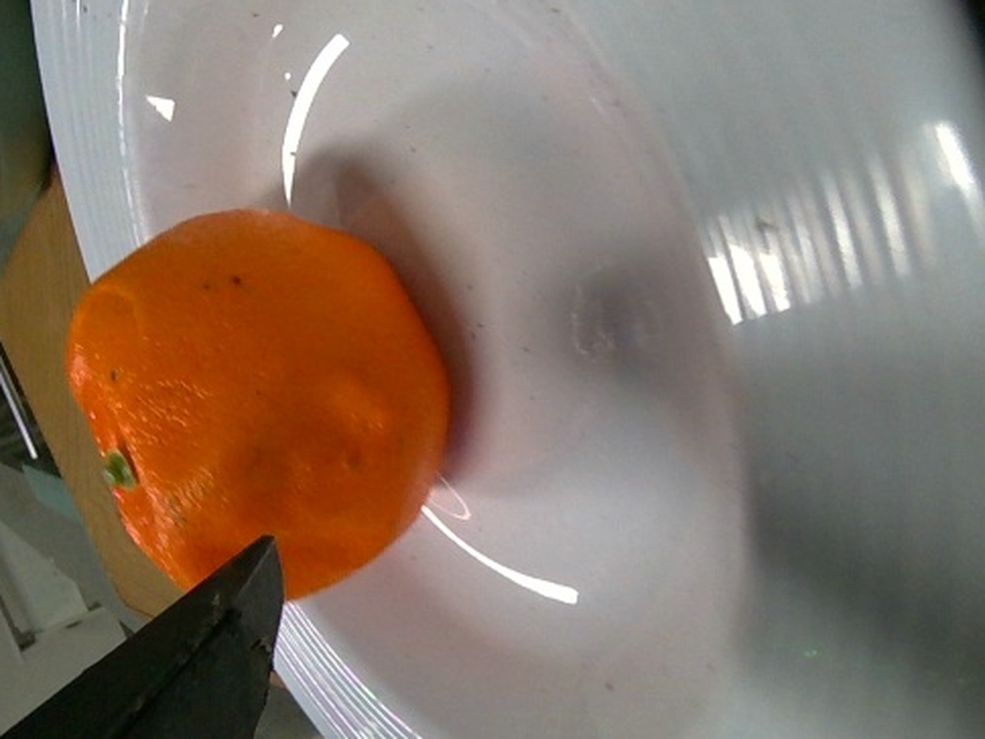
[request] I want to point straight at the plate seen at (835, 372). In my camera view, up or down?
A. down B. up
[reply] B.
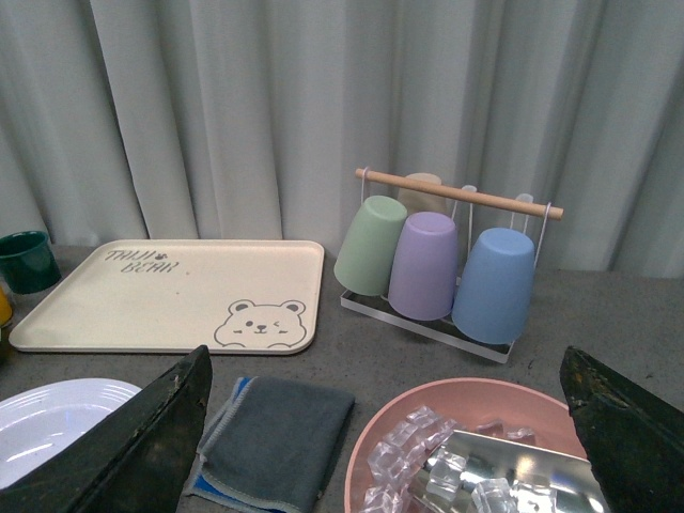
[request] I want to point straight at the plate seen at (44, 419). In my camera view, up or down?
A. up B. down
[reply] B.
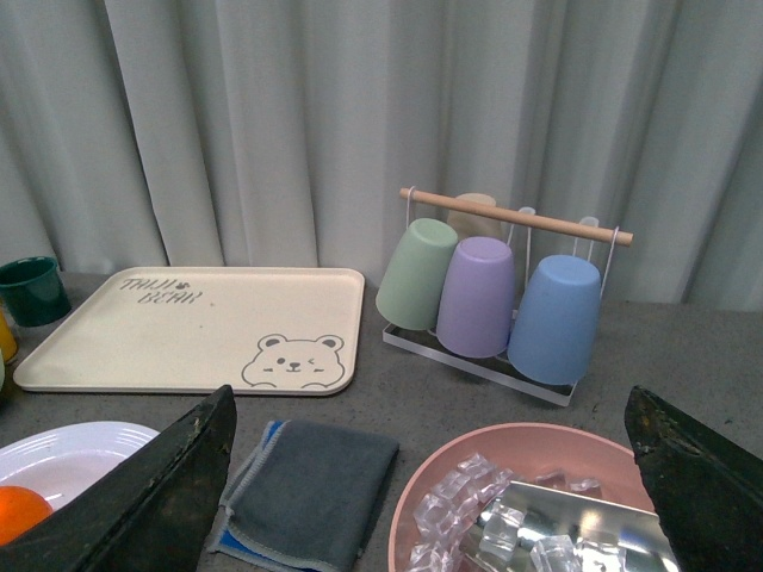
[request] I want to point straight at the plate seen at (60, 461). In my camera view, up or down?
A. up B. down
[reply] B.
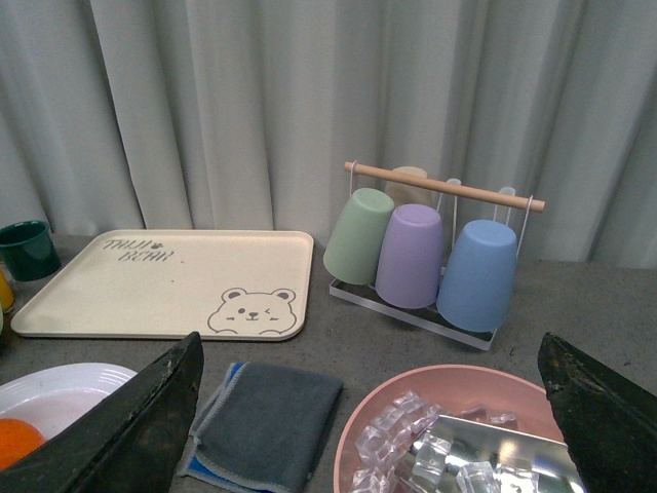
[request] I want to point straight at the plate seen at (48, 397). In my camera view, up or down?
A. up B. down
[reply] B.
